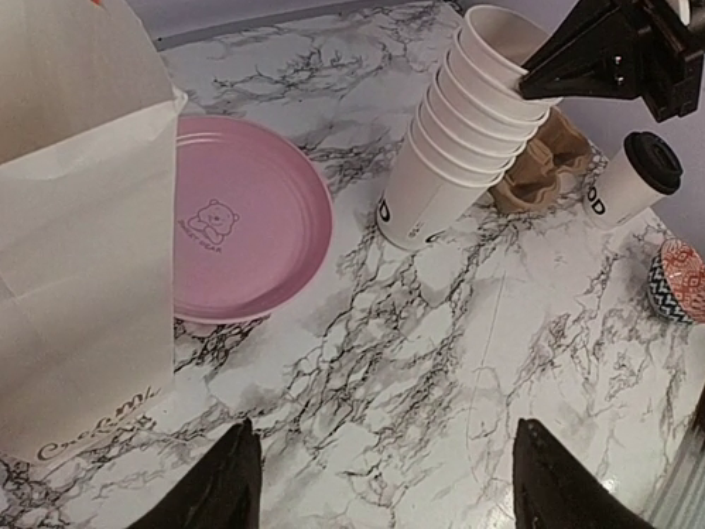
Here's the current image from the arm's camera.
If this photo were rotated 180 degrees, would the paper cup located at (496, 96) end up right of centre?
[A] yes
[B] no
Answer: B
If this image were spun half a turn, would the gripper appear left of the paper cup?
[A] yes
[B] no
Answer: B
